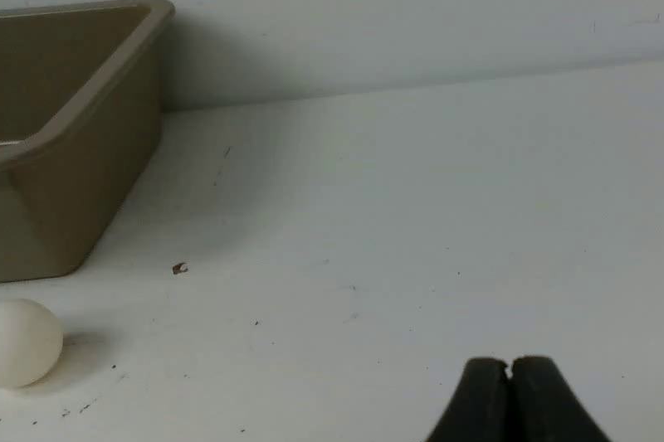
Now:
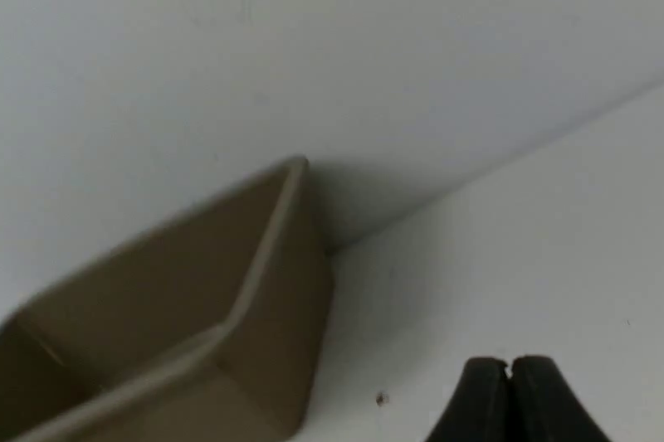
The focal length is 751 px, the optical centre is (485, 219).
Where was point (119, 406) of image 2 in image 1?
out of view
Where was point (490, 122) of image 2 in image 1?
[380, 41]
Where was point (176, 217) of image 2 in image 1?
[4, 10]
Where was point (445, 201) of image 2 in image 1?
[307, 101]
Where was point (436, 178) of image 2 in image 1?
[305, 76]
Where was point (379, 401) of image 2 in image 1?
[176, 270]
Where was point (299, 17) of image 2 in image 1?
out of view
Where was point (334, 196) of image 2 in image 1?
[191, 53]
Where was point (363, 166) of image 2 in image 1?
[233, 34]
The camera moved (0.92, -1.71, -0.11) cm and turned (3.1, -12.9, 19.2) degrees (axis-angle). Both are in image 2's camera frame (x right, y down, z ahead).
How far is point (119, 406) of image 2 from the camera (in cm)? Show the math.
In image 1: out of view, so can't triangulate
Depth by eye ≈ 40.6 cm
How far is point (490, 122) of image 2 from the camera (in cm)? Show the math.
In image 1: (380, 41)
Lens distortion: small
Corrected for the turn = (380, 41) rotated by (-3.1, 12.9, -19.2) degrees = (502, 100)
Disparity in y = 100 - 122 = -22 px
Pixels from centre = 100 - 219 = -119 px
Depth = (focal length × move down - pixels from centre × move ahead) / disparity = (751 × (-1.71) - (-119) × (-0.11)) / (-22) = (-1284.21 - 13.09) / (-22) = -1297.3 / (-22) = 59.0 cm
